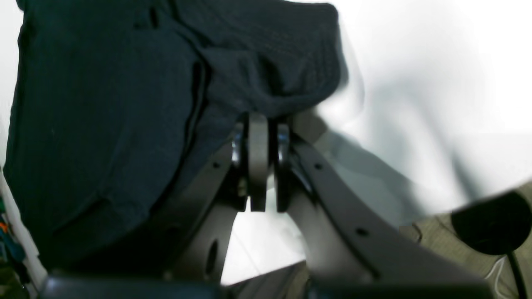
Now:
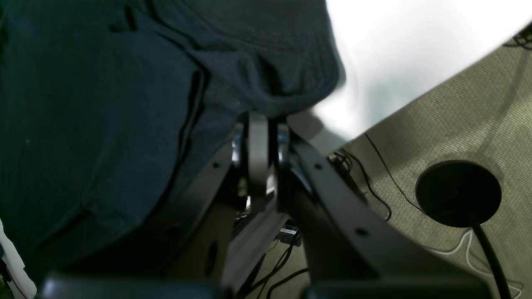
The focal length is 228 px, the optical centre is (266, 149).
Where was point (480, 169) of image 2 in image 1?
[524, 197]
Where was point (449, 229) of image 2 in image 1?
[484, 256]
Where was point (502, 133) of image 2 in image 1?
out of view
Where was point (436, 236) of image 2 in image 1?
[471, 265]
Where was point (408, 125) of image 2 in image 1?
hidden
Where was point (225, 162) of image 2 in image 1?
on the gripper
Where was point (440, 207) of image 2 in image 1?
[477, 235]
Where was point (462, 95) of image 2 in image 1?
hidden
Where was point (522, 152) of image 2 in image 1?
out of view
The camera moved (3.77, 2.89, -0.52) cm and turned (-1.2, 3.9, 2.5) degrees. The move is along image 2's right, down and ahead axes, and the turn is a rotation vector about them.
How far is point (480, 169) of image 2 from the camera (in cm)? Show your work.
In image 1: (524, 197)
Lens distortion: too large to triangulate
Estimated depth ≈ 66.2 cm
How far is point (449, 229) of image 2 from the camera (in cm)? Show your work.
In image 1: (484, 256)
Lens distortion: small
Without the rotation = (484, 256) rotated by (1.2, -3.9, -2.5) degrees = (458, 236)
Shift in x = 458 − 449 = 9 px, too small to triangulate
Estimated depth ≈ 75.2 cm
